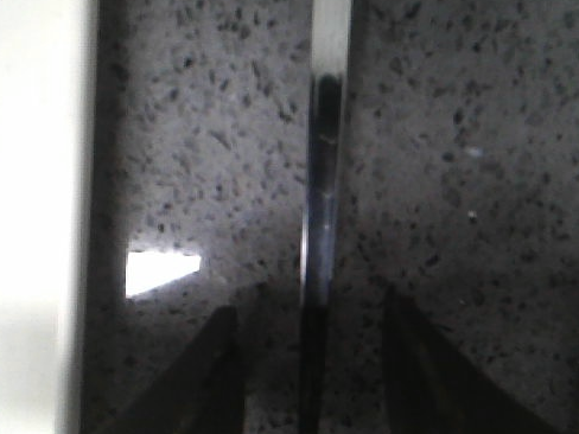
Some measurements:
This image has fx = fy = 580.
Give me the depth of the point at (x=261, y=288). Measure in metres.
Close to 0.12 metres.
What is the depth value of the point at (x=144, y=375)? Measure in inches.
Estimated at 5 inches.
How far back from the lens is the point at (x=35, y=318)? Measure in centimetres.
Approximately 12 centimetres.
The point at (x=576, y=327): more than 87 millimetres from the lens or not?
yep
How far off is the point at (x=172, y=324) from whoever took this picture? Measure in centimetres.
Its depth is about 13 centimetres.
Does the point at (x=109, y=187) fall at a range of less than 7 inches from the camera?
yep
